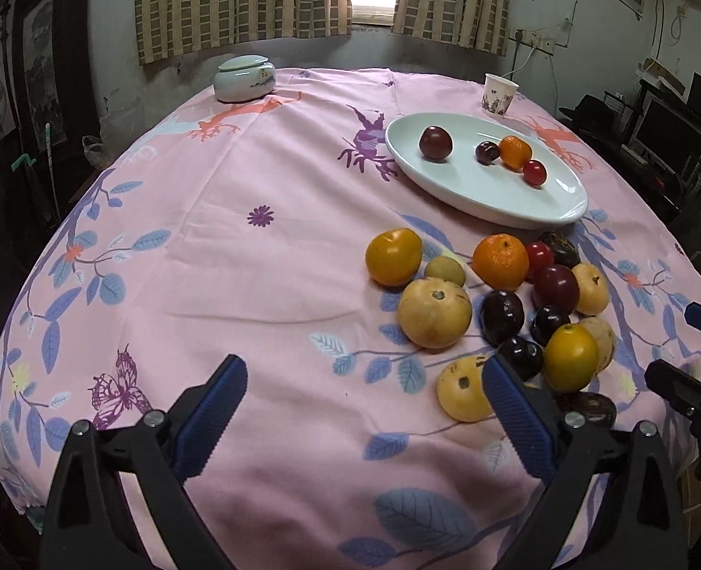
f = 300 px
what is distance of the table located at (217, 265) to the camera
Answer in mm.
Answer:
220 millimetres
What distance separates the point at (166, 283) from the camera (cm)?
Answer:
20.5 centimetres
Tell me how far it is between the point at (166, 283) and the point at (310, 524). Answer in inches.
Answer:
7.7 inches
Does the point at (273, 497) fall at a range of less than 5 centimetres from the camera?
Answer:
no
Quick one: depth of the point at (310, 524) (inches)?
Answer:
3.9 inches
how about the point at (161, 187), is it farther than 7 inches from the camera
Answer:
yes
